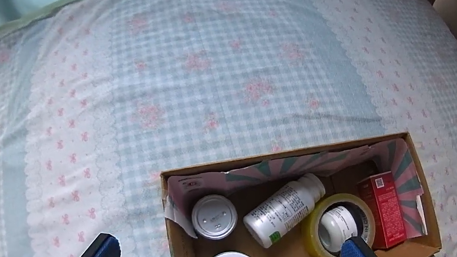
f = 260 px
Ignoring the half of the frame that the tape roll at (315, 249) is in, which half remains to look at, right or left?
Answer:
left
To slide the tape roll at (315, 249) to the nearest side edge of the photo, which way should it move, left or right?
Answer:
right
